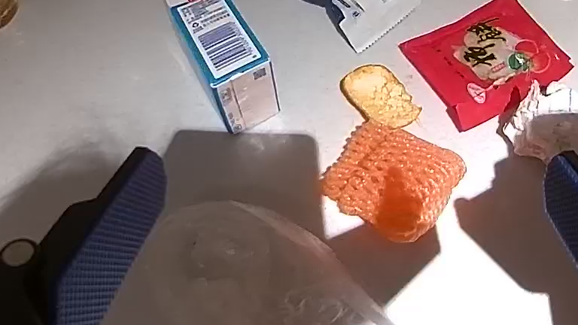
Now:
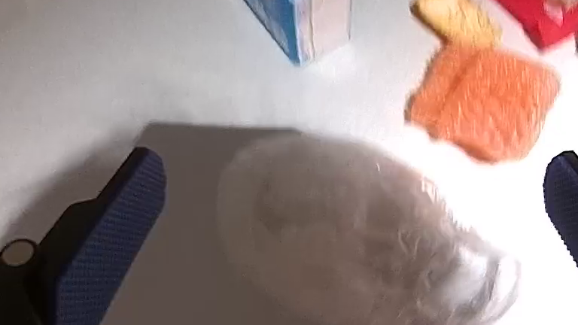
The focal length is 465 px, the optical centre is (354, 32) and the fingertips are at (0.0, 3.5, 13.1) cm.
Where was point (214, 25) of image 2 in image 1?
[165, 91]
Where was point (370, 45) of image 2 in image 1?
[296, 119]
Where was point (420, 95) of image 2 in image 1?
[333, 169]
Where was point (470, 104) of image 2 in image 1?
[373, 184]
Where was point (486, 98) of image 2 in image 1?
[386, 181]
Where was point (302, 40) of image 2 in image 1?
[232, 115]
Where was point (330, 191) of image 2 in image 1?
[241, 251]
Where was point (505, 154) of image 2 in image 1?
[395, 233]
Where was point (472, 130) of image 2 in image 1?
[371, 207]
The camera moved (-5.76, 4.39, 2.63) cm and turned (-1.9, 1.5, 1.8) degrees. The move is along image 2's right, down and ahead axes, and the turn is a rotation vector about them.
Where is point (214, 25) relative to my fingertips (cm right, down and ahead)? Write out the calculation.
In image 1: (165, 91)
Lens distortion: too large to triangulate
Estimated depth ≈ 30.6 cm
Right of the camera ≈ -9.5 cm
Down from the camera ≈ -0.4 cm
Offset = (right, down, depth) - fingertips = (-9.5, -0.4, 30.6) - (0.0, 3.5, 13.1) = (-9.5, -3.9, 17.5) cm
Would the fingertips close on that exact spot? no
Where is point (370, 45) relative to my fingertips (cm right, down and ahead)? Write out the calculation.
In image 1: (296, 119)
Lens distortion: small
With the camera's turn undone = (296, 119) rotated by (1.9, -1.5, -1.8) degrees = (286, 105)
Parallax in x = 286 - 370 = -84 px
Pixels from centre = 286 - 354 = -68 px
Depth = (focal length * move right - pixels from centre * move ahead) / parallax = (465 * (-5.76) - (-68) * 2.63) / (-84) = (-2678.4 - (-178.84)) / (-84) = -2499.56 / (-84) = 29.8 cm
Right of the camera = (x - centre x) * depth / focal length = (370 - 354) * 29.8 / 465 = 1.0 cm
Down from the camera = (y - centre y) * depth / focal length = (45 - 32) * 29.8 / 465 = 0.8 cm
Offset = (right, down, depth) - fingertips = (1.0, 0.8, 29.8) - (0.0, 3.5, 13.1) = (1.0, -2.7, 16.7) cm
Would the fingertips close on that exact spot? no
